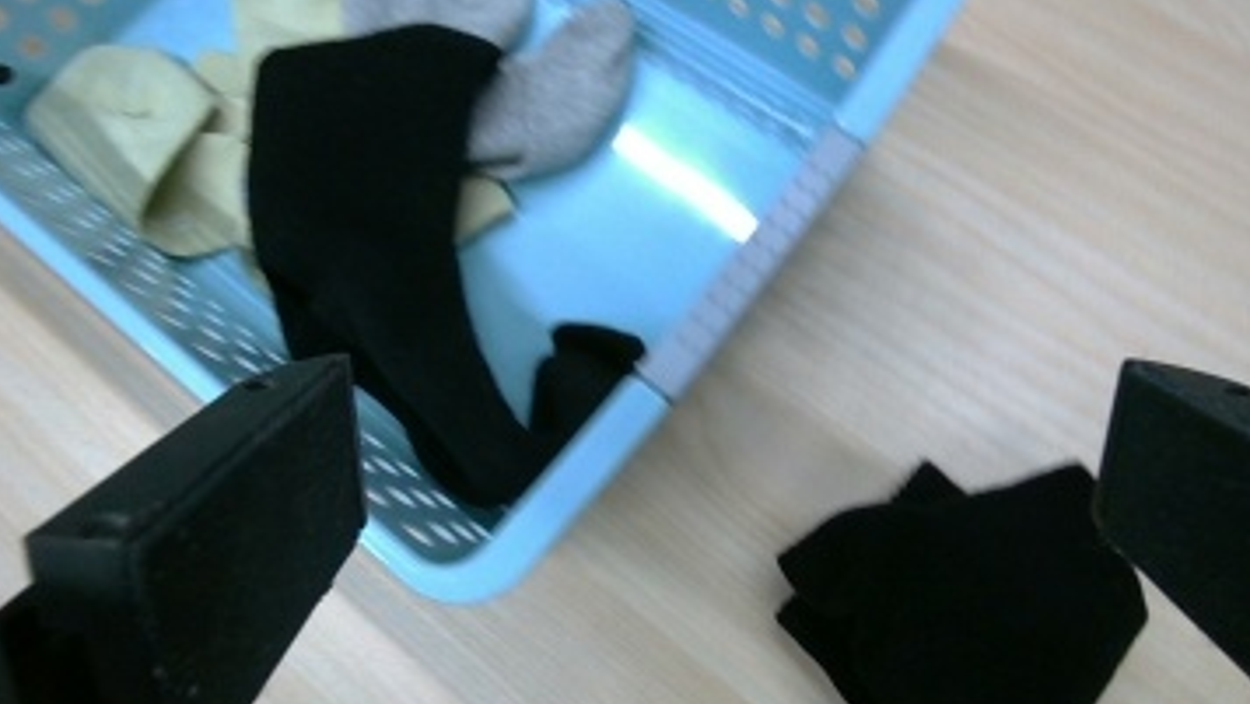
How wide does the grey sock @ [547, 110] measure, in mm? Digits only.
42
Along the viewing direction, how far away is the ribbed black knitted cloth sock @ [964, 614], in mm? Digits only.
217
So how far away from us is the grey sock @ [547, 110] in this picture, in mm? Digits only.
268
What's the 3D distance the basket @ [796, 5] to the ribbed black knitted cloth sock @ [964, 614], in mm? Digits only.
196
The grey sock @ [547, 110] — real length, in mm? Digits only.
76
